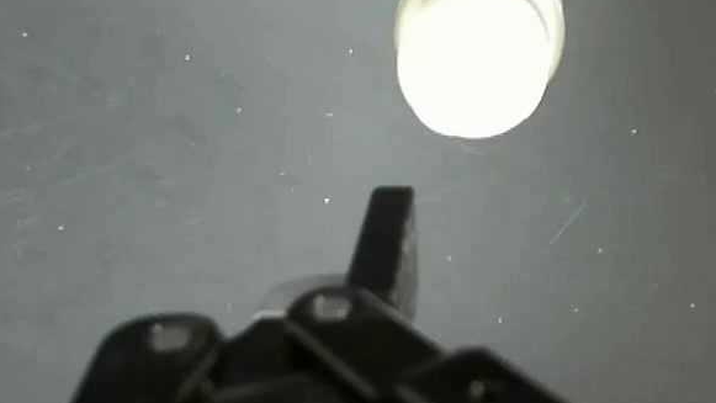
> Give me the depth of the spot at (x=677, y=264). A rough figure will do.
~38 cm.
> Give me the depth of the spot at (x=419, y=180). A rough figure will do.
~38 cm.
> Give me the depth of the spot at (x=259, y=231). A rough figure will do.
~41 cm.
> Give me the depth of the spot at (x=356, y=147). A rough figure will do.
~38 cm.
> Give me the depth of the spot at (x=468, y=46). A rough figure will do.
~24 cm.
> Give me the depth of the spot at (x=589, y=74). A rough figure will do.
~35 cm.
